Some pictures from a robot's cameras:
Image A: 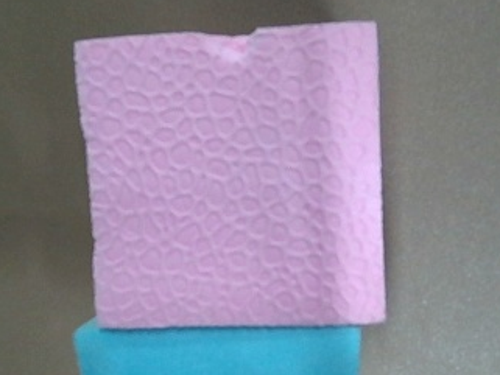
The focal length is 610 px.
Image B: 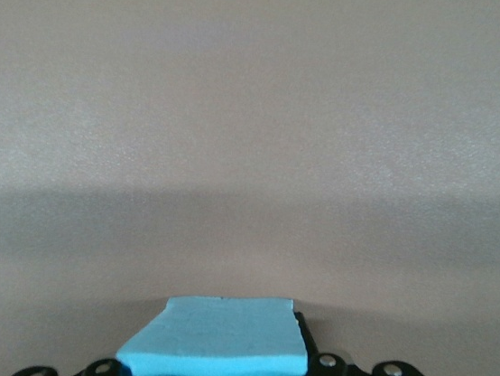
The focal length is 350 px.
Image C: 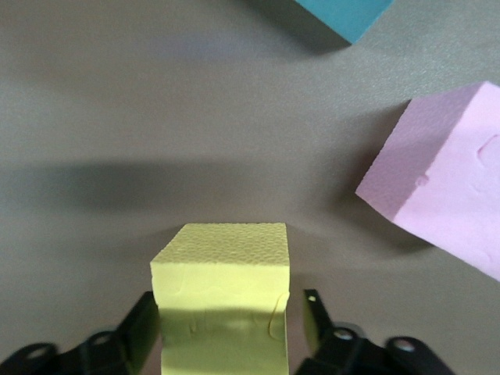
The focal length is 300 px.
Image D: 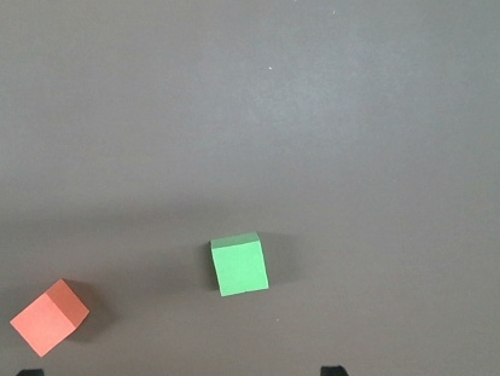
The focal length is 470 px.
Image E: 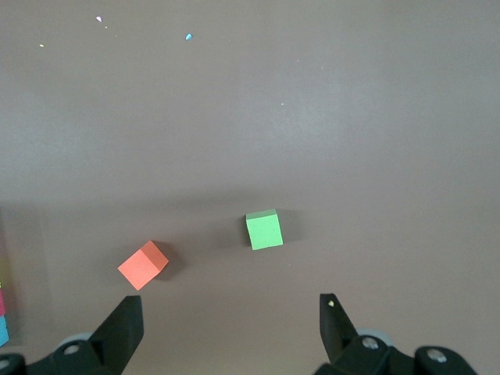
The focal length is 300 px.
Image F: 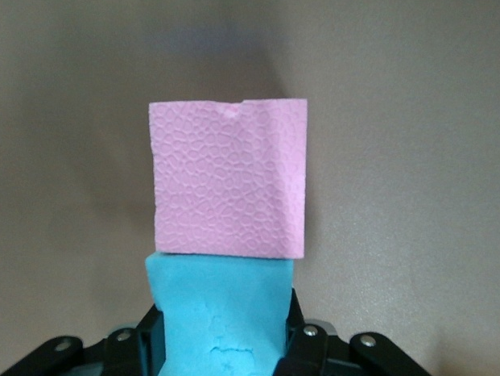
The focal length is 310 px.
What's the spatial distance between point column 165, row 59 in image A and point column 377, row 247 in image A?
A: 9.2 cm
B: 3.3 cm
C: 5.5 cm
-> C
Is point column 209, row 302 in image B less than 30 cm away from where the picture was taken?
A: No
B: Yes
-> B
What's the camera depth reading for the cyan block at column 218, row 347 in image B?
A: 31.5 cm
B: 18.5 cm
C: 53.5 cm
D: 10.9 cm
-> D
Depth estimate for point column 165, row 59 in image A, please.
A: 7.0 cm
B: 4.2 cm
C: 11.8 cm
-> C
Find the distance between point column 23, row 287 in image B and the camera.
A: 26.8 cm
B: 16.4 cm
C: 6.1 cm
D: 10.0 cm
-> B
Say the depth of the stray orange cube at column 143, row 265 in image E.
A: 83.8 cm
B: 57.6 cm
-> B
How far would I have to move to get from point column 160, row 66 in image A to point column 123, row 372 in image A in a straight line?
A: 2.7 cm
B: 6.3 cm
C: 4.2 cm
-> B
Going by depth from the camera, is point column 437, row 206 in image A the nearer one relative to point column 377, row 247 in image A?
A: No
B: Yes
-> A
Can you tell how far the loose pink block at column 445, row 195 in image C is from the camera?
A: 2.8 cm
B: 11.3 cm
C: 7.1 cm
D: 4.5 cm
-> B
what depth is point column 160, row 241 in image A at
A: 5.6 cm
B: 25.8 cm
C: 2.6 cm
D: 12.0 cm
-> D
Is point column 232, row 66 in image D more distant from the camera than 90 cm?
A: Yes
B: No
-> B
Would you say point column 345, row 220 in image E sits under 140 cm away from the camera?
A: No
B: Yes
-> B
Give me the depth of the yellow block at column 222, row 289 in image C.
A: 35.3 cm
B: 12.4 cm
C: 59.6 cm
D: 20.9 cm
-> B
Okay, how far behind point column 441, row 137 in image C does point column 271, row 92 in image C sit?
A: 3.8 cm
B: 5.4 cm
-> B
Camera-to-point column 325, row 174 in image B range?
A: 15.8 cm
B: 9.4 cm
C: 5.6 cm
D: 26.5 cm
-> A
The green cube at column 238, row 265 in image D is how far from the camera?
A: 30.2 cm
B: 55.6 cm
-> B
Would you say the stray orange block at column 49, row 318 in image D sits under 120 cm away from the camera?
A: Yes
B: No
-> A
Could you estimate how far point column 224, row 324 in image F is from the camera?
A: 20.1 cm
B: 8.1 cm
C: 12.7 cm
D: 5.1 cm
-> C
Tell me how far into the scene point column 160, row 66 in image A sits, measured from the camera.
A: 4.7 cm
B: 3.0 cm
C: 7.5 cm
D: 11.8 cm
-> D
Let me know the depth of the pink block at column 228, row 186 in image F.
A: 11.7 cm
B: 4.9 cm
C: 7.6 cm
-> A
